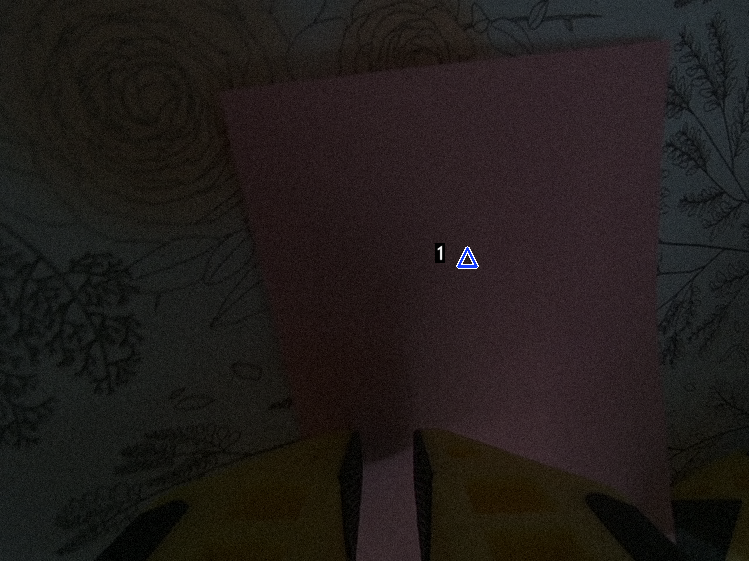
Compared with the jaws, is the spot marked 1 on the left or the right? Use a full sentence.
In this image, the spot marked 1 sits on the gripper's right.

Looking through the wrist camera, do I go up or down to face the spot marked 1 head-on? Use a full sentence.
For the fingers to point right at the spot marked 1, the wrist-cam view says move up.

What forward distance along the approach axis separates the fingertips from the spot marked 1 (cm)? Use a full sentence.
In the pointing direction, the distance still to close between the jaws and the spot marked 1 is 1.6 centimetres.

